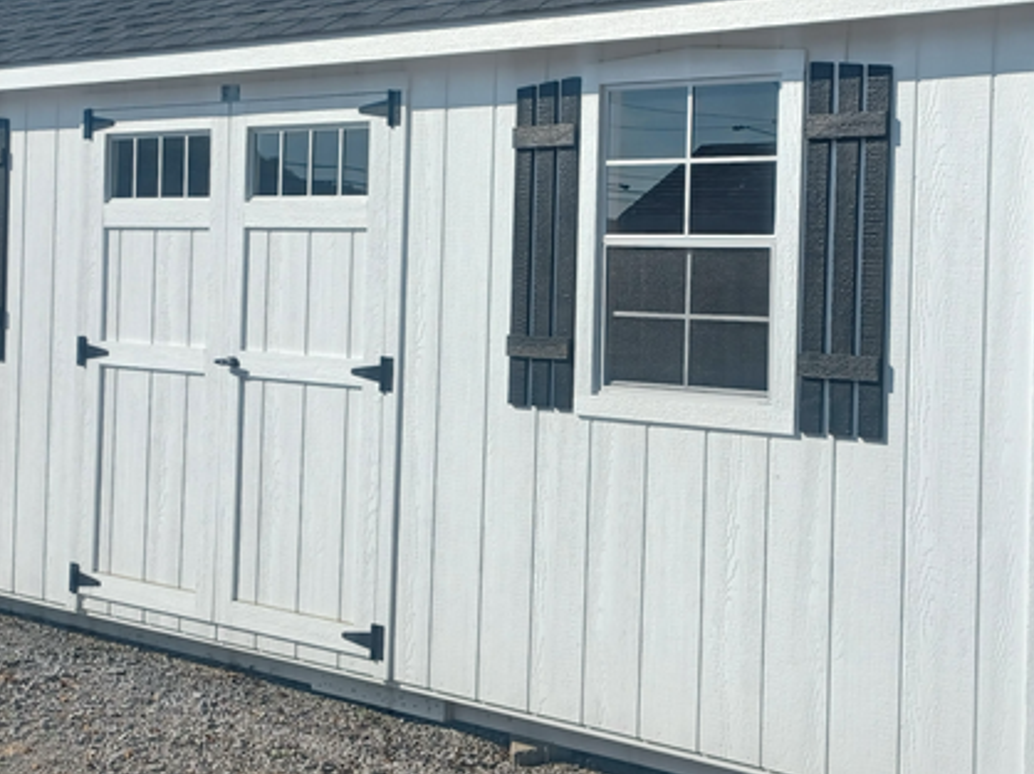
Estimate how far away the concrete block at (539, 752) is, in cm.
503.7
